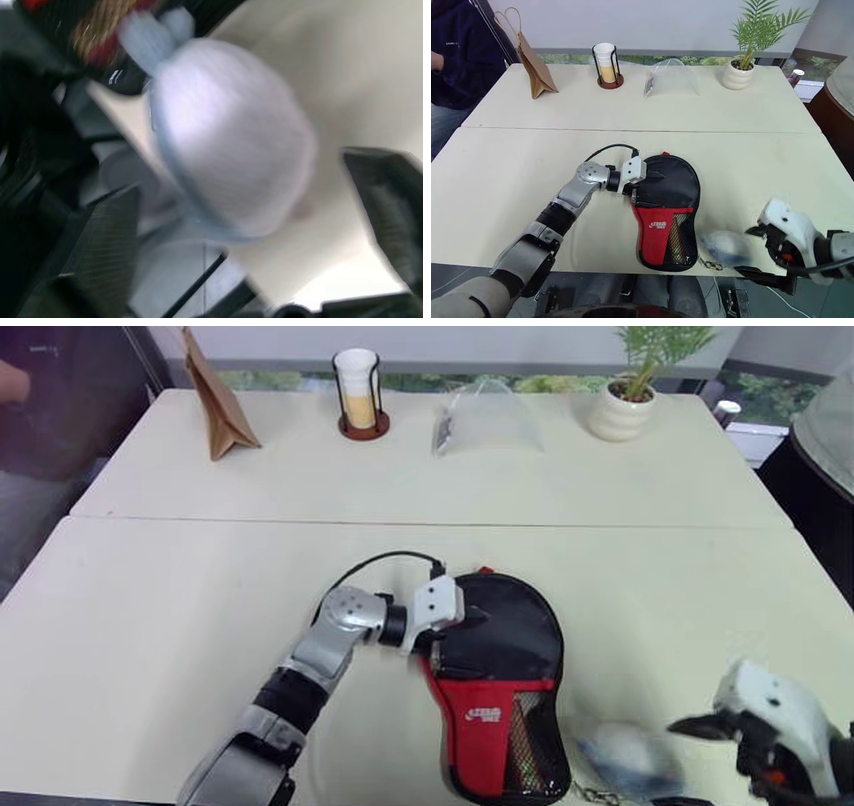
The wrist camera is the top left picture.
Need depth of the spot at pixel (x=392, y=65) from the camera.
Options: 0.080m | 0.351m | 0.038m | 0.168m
0.168m
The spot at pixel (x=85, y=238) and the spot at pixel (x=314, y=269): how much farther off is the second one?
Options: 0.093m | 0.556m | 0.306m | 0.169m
0.093m
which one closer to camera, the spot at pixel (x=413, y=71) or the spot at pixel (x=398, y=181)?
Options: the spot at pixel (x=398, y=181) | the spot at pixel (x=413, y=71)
the spot at pixel (x=398, y=181)
